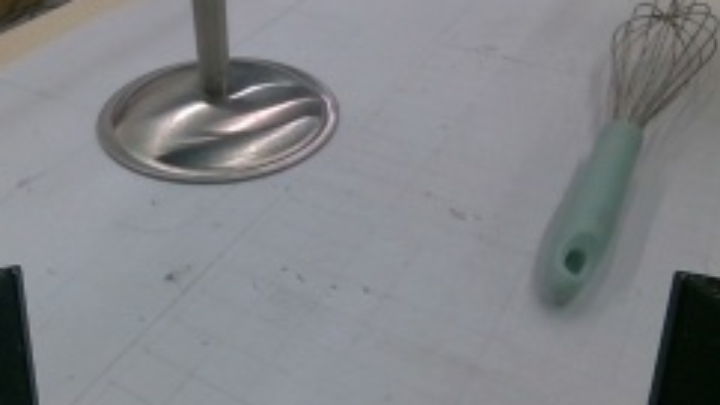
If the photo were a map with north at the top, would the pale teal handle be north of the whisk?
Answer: no
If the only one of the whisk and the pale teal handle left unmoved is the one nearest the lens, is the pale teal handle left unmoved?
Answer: yes
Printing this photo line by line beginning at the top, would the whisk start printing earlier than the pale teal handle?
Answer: yes
